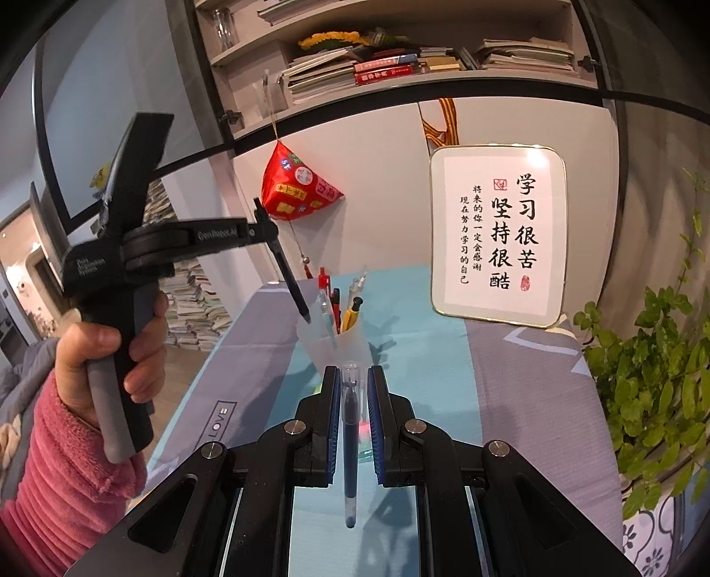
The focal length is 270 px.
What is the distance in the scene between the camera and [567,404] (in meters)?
0.215

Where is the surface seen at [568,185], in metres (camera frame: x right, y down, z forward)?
(0.537, -0.293, 0.477)

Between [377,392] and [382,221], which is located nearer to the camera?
[377,392]

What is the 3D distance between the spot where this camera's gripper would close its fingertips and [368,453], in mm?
163

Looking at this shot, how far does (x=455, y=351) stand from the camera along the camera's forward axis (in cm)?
32.8

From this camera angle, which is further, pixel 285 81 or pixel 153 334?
pixel 285 81

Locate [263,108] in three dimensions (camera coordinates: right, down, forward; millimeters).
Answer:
(-240, -522, 569)

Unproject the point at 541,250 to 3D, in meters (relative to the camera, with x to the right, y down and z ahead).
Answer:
(0.241, -0.068, 0.286)

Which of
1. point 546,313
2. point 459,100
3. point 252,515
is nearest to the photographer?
point 252,515

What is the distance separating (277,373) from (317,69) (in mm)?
704

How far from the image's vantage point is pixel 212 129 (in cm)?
56.8

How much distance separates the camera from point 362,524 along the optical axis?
188mm

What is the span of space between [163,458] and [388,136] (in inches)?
29.38

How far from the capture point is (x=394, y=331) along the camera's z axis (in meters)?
0.387

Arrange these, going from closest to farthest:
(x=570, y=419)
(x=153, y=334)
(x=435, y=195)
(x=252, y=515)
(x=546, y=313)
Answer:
(x=252, y=515) → (x=153, y=334) → (x=570, y=419) → (x=546, y=313) → (x=435, y=195)

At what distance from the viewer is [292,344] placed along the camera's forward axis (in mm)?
420

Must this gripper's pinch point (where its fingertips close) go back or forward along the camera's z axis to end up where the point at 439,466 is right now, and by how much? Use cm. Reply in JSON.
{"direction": "back", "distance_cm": 7.1}

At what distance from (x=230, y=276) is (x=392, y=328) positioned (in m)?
0.649

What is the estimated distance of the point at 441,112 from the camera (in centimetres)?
47.2

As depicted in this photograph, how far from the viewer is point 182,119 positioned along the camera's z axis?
0.505 meters

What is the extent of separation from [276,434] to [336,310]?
235mm

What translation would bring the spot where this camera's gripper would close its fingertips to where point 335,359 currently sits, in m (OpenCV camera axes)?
(-0.020, 0.023, 0.157)

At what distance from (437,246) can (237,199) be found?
1.997ft

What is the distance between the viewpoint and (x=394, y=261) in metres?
0.743

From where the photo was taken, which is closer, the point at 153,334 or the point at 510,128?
the point at 153,334

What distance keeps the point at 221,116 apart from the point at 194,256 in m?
0.717

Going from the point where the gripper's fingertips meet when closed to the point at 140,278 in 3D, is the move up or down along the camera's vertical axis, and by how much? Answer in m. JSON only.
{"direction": "up", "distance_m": 0.049}
